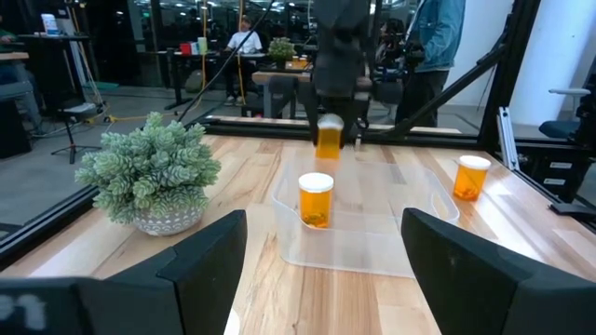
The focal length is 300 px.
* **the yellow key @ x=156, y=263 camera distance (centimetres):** not found
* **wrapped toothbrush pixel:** not in view
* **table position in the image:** x=372, y=302
